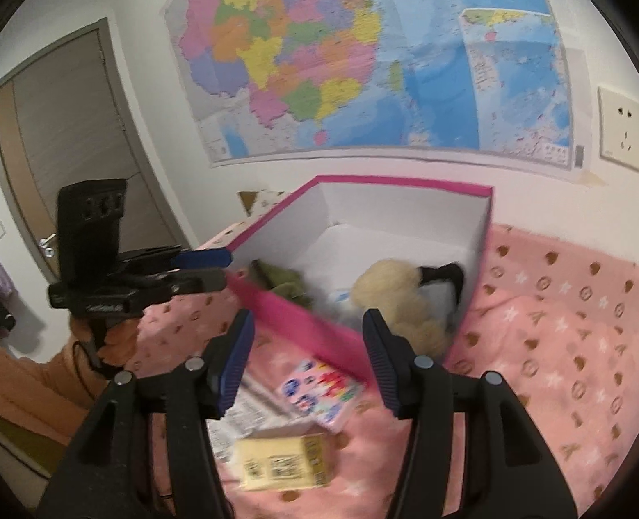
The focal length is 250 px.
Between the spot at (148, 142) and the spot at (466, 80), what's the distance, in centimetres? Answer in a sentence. The distance is about 148.0 cm.
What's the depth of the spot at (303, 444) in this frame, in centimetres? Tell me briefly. 17.0 cm from the camera.
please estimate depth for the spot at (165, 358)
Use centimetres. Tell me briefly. Looks like 31.7 cm.
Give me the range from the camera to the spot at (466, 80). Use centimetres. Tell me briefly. 20.0 cm from the camera.
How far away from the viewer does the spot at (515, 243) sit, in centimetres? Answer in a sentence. I'd say 26.3 cm.
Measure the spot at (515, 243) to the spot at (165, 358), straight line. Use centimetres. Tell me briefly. Estimated: 53.0 cm.
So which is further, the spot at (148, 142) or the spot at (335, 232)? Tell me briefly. The spot at (148, 142).
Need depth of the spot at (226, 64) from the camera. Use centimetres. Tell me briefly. About 41.9 cm.
